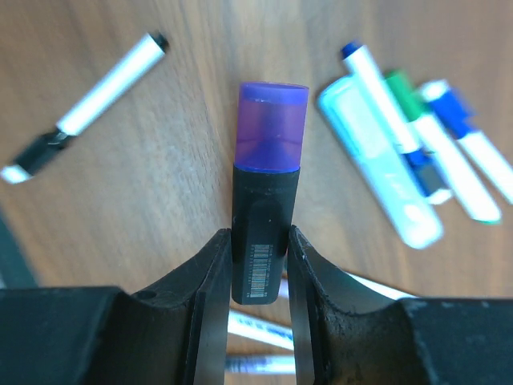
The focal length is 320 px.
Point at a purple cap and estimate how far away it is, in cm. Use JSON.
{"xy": [271, 107], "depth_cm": 11.1}
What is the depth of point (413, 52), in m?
0.176
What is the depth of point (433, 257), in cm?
22.1
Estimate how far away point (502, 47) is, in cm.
17.9
